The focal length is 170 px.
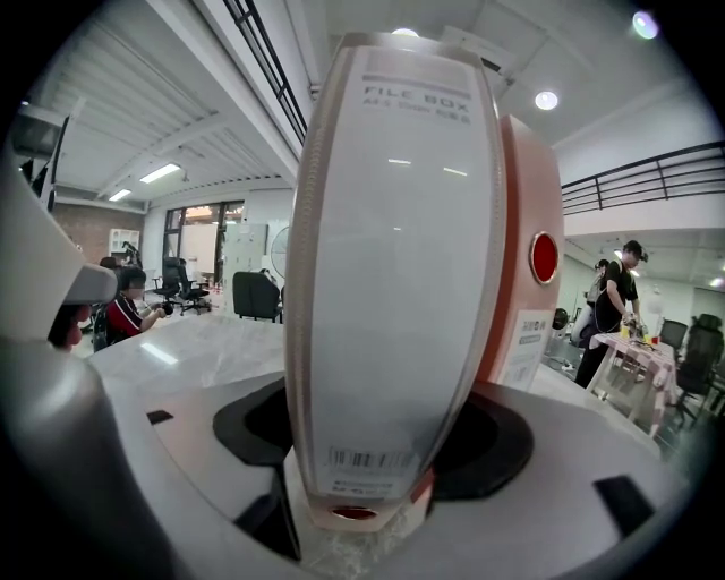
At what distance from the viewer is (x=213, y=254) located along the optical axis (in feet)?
10.917

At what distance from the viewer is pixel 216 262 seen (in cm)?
336.4

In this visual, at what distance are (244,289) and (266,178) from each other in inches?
115.61

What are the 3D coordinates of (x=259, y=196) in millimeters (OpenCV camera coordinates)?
(-2227, -1915, 2988)

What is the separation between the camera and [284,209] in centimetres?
303.6

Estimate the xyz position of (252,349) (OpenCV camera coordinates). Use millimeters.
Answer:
(-283, 152, 363)

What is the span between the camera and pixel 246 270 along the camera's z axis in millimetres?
2753

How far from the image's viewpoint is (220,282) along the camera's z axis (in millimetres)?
3414

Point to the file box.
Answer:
(390, 262)

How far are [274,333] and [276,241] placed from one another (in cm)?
279.9

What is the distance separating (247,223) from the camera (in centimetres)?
271.7

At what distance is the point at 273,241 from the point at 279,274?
604 mm

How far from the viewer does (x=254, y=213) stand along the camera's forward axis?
3026mm

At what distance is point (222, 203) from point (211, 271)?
1.698m

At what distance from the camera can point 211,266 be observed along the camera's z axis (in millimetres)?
3358
